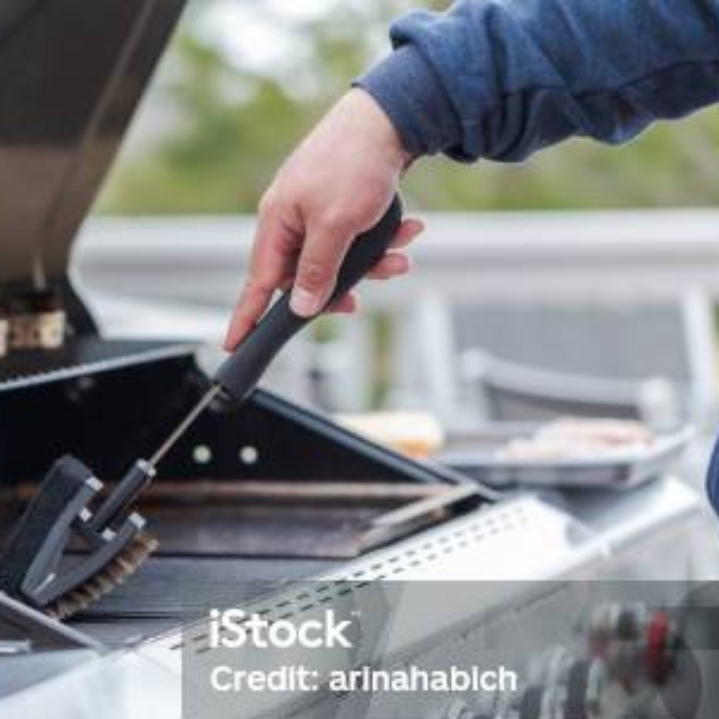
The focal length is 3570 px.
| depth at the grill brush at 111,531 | 2.69 m |
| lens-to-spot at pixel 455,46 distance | 2.81 m |
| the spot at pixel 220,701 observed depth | 2.52 m |
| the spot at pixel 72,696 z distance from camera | 2.45 m |
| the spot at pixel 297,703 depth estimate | 2.60 m |
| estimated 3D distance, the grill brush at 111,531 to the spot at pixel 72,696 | 0.27 m |
